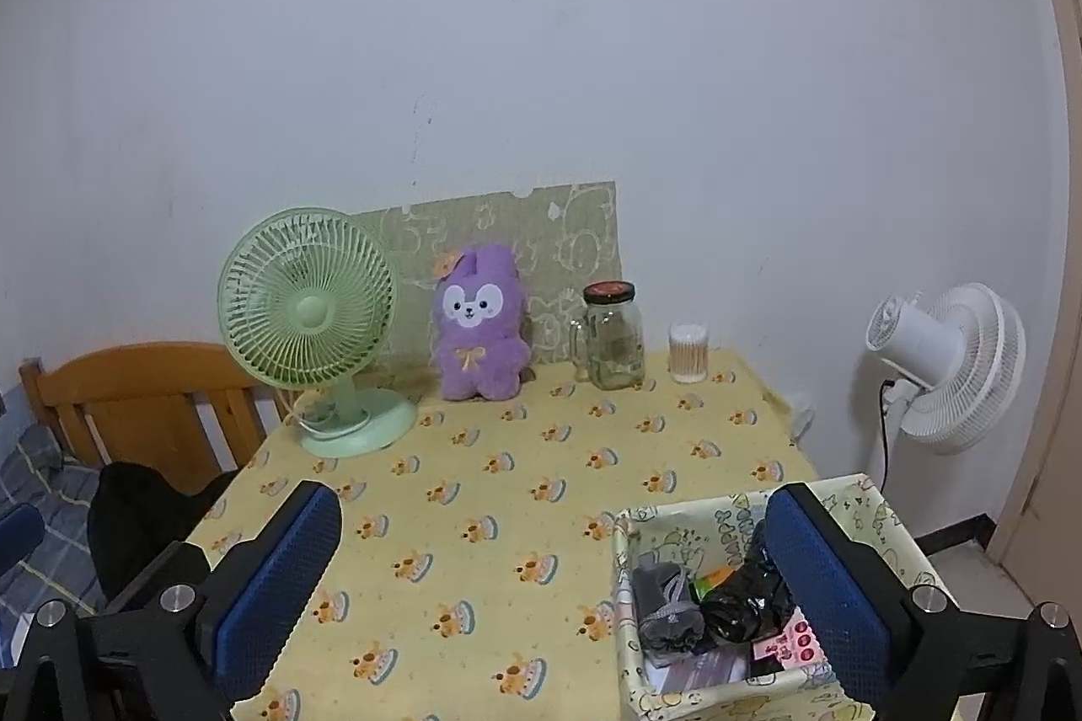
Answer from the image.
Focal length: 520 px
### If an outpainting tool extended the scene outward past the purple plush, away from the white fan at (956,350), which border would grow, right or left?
Left

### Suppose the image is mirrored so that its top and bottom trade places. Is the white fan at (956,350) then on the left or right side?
Right

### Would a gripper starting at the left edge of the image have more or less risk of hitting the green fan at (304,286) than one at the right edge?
More

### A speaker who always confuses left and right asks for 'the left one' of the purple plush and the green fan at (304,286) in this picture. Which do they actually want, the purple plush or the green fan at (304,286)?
The purple plush

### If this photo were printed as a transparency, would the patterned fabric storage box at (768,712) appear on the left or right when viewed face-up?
Right

